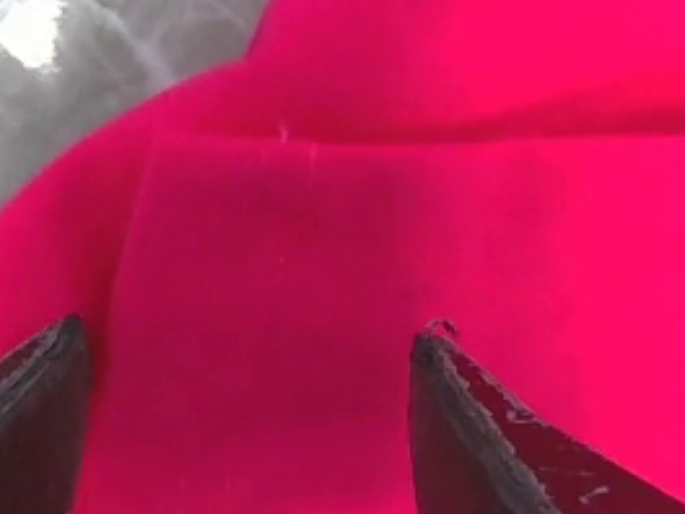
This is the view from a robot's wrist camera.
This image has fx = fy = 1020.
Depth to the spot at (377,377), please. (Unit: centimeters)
16.1 cm
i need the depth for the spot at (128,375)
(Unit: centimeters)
15.5 cm
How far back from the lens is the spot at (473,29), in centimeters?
15.2 cm
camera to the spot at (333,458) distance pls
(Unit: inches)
6.5 in
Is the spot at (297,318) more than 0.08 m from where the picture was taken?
yes
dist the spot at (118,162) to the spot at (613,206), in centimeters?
7.5 cm
